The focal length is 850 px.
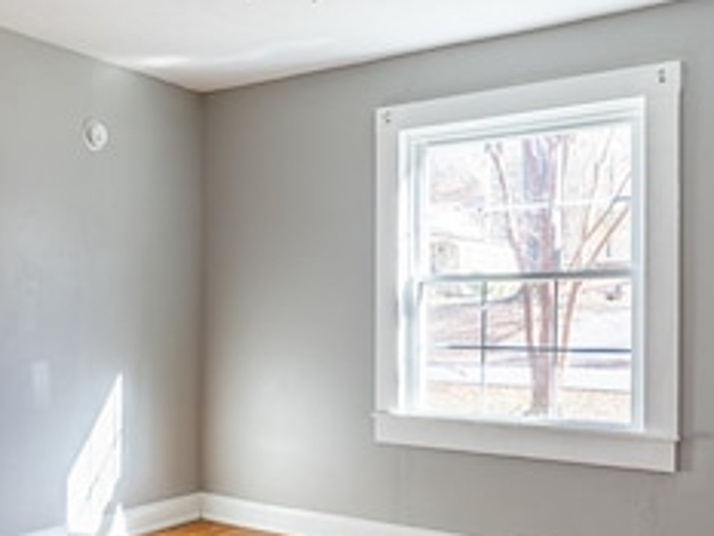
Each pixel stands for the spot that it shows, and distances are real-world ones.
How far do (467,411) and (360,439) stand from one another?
1.94 ft

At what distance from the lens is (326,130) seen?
470cm

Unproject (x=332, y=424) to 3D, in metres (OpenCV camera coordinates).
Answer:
(-0.16, 0.85, 4.58)

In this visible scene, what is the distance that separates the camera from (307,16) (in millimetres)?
3862

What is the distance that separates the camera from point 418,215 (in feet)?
14.8

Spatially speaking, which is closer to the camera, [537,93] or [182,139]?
[537,93]

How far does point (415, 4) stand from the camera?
378 centimetres

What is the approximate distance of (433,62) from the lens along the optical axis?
4.43 meters

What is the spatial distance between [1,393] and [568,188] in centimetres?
279

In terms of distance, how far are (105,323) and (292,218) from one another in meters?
1.19

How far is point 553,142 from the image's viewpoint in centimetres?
420

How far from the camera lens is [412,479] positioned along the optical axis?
4.34 metres

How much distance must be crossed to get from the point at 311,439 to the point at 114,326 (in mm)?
1241

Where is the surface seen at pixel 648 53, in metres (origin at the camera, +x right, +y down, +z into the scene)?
(1.19, -0.90, 3.95)

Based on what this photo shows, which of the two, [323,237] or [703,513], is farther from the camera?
[323,237]

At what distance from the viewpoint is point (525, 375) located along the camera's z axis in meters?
4.18

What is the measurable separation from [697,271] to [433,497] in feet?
5.19

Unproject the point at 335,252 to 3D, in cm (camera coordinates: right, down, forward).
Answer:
(-14, -7, 463)

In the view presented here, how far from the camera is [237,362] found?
16.1 ft

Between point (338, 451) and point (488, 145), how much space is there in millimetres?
1747

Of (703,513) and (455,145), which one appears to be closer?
(703,513)
